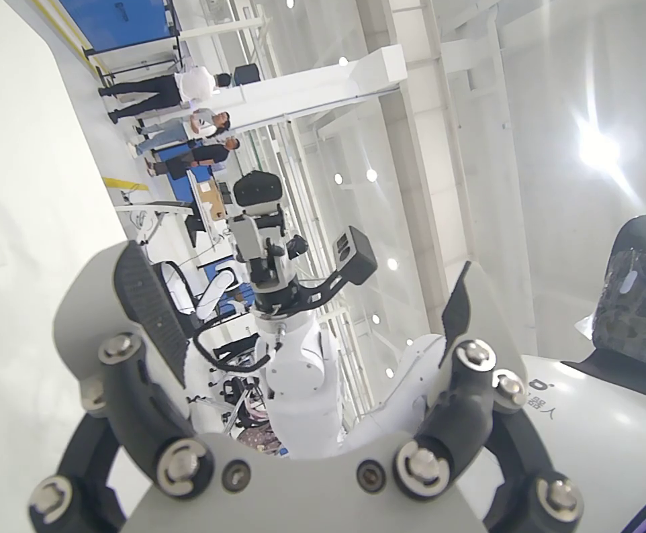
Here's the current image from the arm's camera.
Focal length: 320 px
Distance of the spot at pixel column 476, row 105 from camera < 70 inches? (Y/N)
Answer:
N
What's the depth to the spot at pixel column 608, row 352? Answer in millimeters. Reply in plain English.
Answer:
The spot at pixel column 608, row 352 has a depth from the camera of 431 millimeters.
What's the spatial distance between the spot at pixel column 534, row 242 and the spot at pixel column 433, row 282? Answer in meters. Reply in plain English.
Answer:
As the crow flies, the spot at pixel column 534, row 242 to the spot at pixel column 433, row 282 is 1.799 meters.
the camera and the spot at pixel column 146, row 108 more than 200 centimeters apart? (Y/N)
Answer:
Y
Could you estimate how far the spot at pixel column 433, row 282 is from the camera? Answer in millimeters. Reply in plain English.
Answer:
Looking through the camera, the spot at pixel column 433, row 282 is about 5639 millimeters away.
